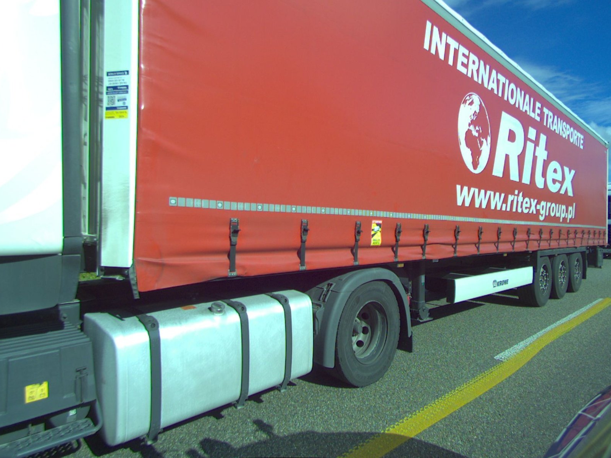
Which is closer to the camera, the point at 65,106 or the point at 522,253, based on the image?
the point at 65,106

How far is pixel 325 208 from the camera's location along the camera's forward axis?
304 cm

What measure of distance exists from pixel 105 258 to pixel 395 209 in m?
2.67

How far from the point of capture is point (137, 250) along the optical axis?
2.18 metres

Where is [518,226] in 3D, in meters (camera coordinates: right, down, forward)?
(3.36, -0.04, 6.21)

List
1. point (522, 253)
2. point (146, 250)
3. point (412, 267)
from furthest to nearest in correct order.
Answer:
point (522, 253) → point (412, 267) → point (146, 250)

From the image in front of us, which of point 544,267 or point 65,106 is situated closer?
point 65,106

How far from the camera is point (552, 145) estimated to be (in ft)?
24.1

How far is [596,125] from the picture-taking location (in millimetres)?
9877

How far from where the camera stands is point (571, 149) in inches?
325

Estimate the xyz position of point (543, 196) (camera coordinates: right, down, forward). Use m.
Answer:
(4.24, -0.57, 7.02)

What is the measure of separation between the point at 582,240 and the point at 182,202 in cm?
978

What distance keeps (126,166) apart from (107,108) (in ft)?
1.15

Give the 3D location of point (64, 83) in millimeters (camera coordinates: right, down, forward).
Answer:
(-1230, -712, 1858)

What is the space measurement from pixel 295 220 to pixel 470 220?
119 inches

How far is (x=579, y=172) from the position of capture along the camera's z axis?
8.83 metres

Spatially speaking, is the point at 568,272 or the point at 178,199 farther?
the point at 568,272

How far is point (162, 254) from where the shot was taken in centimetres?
218

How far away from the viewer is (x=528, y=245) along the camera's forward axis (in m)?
6.54

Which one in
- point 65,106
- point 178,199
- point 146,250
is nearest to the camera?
point 65,106

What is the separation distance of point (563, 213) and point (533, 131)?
88.1 inches

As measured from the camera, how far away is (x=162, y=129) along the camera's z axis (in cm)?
218

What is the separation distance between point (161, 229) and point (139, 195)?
0.47 meters
